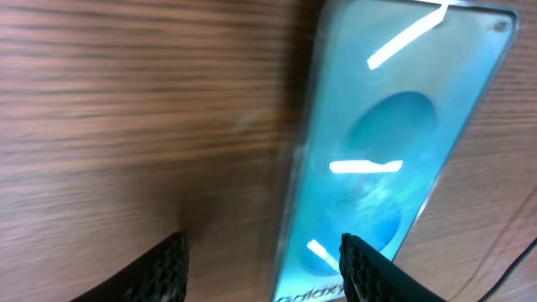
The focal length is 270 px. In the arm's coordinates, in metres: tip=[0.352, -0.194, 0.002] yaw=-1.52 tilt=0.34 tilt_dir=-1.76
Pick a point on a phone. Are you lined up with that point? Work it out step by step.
Phone: at (409, 55)
Spot straight below the gripper: (253, 217)
Gap right in the image ≈ 0.044 m
Gap up in the image ≈ 0.062 m
Image right, in the arm's axes = (cos(yaw), sin(yaw)) = (cos(-1.52), sin(-1.52)) = (0.051, -0.999)
Image up, in the arm's axes = (-sin(yaw), cos(yaw)) = (0.999, 0.051)
Move = gap right × image right + gap up × image up = 0.044 × (0.051, -0.999) + 0.062 × (0.999, 0.051) = (0.064, -0.041) m
Target = tip + move = (0.352, -0.194) + (0.064, -0.041) = (0.416, -0.235) m
Length of the move = √(0.064² + (-0.041)²) = 0.076 m
Lined up (within 0.02 m)? 0.076 ≥ 0.02, so no
